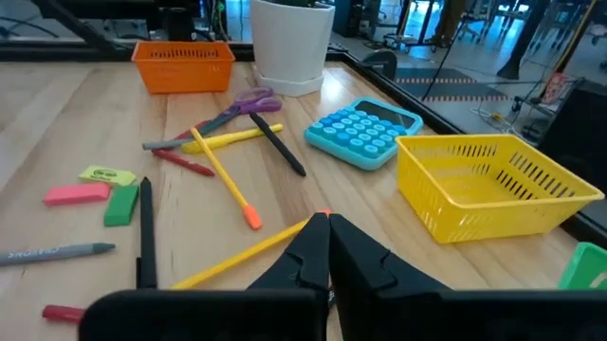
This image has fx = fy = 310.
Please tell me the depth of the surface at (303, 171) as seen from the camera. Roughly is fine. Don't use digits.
thirty-five centimetres
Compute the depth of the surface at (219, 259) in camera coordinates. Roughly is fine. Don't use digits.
twenty-five centimetres
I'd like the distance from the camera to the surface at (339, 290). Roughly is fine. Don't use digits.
nine centimetres
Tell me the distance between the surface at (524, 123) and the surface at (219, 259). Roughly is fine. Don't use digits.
three hundred twenty-nine centimetres
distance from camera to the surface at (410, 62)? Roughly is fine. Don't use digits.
three hundred ninety-seven centimetres
